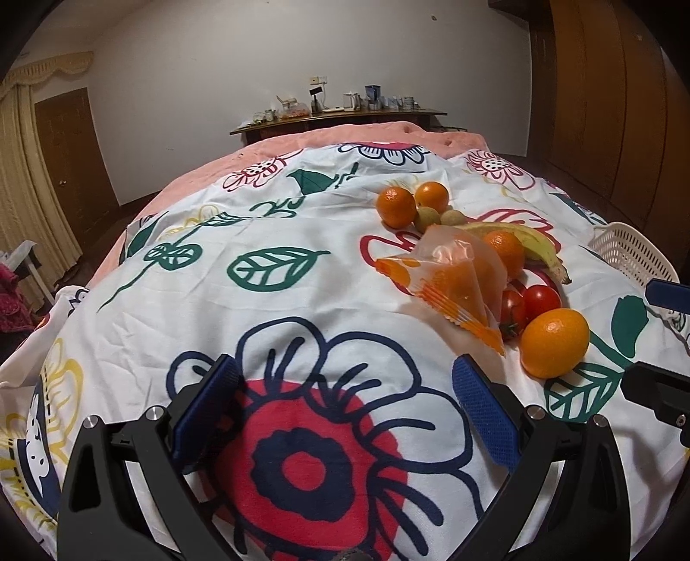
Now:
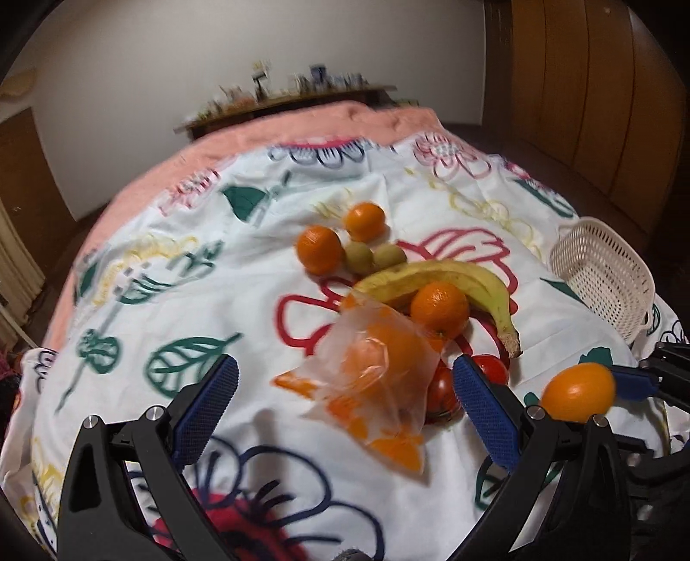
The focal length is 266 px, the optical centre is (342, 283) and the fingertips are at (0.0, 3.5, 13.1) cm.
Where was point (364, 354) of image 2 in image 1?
[453, 250]
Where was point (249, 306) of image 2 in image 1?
[335, 236]
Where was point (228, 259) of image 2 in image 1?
[309, 209]
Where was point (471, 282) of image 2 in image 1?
[525, 235]
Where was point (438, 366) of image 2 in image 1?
[506, 288]
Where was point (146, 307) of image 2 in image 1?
[230, 228]
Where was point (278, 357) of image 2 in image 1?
[364, 273]
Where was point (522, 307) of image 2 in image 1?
[566, 261]
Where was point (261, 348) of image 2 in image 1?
[349, 264]
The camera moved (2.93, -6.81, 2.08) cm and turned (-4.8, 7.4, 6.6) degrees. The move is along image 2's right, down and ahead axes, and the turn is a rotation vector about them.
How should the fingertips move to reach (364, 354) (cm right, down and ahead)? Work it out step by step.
Same point in image 1: (453, 250)
Lens distortion: small
With the camera's turn undone = (453, 250) rotated by (4.8, -7.4, -6.6) degrees = (410, 219)
Disparity in y = 219 − 354 = -135 px
Pixels from centre = 219 − 283 = -64 px
Depth = (focal length × move down − pixels from centre × move ahead) ÷ disparity = (266 × (-6.81) − (-64) × 2.08) ÷ (-135) = (-1811.46 − (-133.12)) ÷ (-135) = -1678.34 ÷ (-135) = 12.4 cm
Right of the camera = (x − centre x) × depth ÷ focal length = (364 − 342) × 12.4 ÷ 266 = 1.0 cm
Down from the camera = (y − centre y) × depth ÷ focal length = (354 − 283) × 12.4 ÷ 266 = 3.3 cm
From the fingertips = (right, down, depth) − fingertips = (1.0, 3.3, 12.4) − (0.0, 3.5, 13.1) = (1.0, -0.2, -0.7) cm
Between the fingers? yes
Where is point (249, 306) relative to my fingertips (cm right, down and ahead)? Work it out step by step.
Same point in image 1: (335, 236)
Lens distortion: small
With the camera's turn undone = (335, 236) rotated by (4.8, -7.4, -6.6) degrees = (293, 215)
Disparity in y = 215 − 306 = -91 px
Pixels from centre = 215 − 283 = -68 px
Depth = (focal length × move down − pixels from centre × move ahead) ÷ disparity = (266 × (-6.81) − (-68) × 2.08) ÷ (-91) = (-1811.46 − (-141.44)) ÷ (-91) = -1670.02 ÷ (-91) = 18.4 cm
Right of the camera ≈ -6.8 cm
Down from the camera ≈ 1.7 cm
From the fingertips = (right, down, depth) − fingertips = (-6.8, 1.7, 18.4) − (0.0, 3.5, 13.1) = (-6.8, -1.8, 5.3) cm
Between the fingers? no
